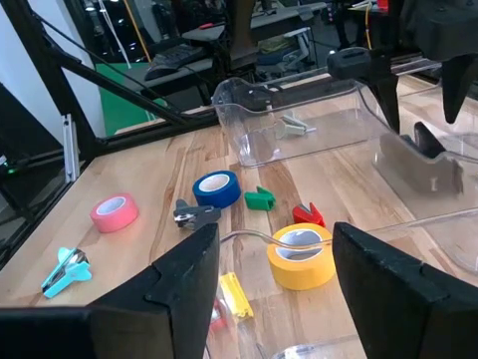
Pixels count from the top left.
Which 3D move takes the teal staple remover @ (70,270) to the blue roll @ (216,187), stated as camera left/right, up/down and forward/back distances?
6.1 inches right, then 3.6 inches up, then 3.0 inches forward
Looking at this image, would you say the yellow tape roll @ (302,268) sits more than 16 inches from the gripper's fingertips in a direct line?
No
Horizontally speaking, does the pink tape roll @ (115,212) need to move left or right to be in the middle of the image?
Right
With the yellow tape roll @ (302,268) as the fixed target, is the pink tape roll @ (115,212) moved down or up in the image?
Down
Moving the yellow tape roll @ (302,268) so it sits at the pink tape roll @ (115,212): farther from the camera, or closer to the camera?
Farther
